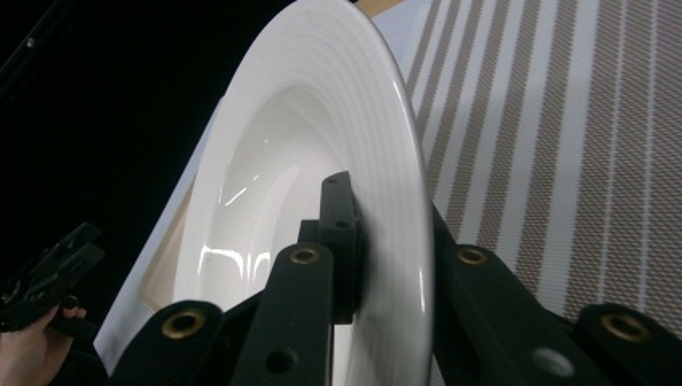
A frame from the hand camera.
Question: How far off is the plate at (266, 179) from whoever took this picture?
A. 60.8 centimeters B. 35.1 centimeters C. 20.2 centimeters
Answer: C

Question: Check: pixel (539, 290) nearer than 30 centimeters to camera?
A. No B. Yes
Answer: B

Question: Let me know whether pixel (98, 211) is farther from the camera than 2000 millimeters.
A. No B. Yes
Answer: A

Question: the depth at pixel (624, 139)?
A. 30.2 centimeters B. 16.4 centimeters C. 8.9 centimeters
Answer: B

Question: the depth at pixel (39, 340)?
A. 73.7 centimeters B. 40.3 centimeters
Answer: B

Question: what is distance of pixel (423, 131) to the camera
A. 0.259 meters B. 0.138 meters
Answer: A

